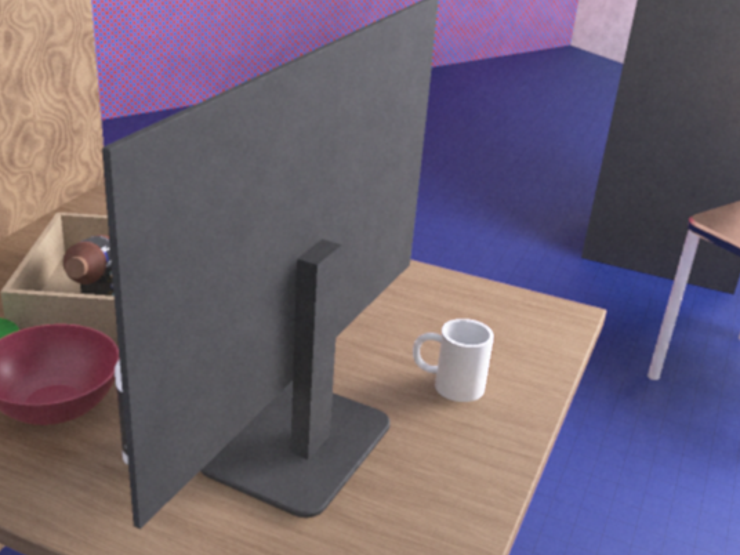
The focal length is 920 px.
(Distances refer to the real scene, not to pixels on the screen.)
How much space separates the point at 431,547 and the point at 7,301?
68.8 cm

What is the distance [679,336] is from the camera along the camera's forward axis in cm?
266.2

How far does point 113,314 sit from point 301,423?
364 millimetres

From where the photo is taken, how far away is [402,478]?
1100 mm

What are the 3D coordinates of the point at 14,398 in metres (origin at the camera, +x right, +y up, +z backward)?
(-0.462, -0.157, -1.160)

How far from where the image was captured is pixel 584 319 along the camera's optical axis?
1.453 metres

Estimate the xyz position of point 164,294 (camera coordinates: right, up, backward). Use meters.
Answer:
(-0.174, -0.015, -0.766)

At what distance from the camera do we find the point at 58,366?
3.979 ft

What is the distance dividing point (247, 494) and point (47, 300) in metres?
0.439

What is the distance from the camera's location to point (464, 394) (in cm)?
123.6

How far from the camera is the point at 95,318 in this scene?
127.8 cm

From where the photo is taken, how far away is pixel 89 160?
5.677ft

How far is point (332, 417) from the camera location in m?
1.175

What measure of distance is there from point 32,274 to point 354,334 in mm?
497

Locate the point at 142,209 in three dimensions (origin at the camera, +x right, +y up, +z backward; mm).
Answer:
(-177, 53, -705)

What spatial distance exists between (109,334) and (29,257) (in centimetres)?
18.7

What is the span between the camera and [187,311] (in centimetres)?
80.6
